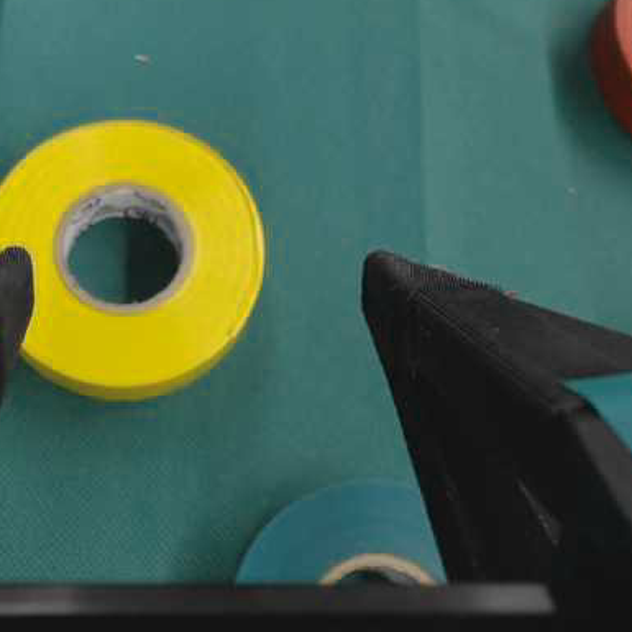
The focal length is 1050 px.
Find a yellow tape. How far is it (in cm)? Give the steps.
Location: (115, 168)
Endpoints: (77, 129), (183, 383)
Size in the image = √((183 − 77)² + (383 − 129)²) = 275 px
Physical size ≈ 7.4 cm
Distance from the camera = focal length × physical size ÷ size in the image = 1050 × 7.4 ÷ 275 = 28.3 cm
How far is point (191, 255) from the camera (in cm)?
27.3
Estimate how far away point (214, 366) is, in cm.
28.2
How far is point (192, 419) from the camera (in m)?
0.28
